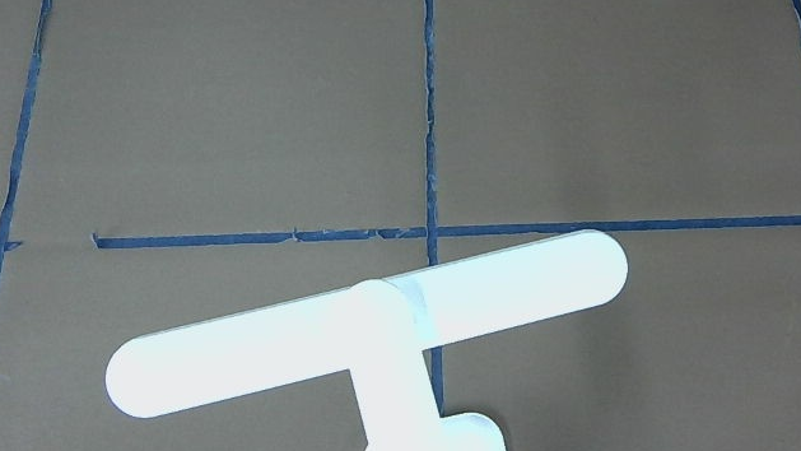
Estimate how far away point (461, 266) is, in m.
0.47
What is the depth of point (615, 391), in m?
0.78
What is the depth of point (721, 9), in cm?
95.7
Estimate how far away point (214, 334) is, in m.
0.45
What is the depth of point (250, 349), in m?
0.45
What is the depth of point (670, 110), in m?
0.90
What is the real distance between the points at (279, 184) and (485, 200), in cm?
19.9
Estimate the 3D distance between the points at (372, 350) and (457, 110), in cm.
45.8
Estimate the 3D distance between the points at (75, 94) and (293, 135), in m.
0.22
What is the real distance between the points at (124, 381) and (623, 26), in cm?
63.5
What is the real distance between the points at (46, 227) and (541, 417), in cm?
48.9
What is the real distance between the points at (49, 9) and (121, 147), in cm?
18.6
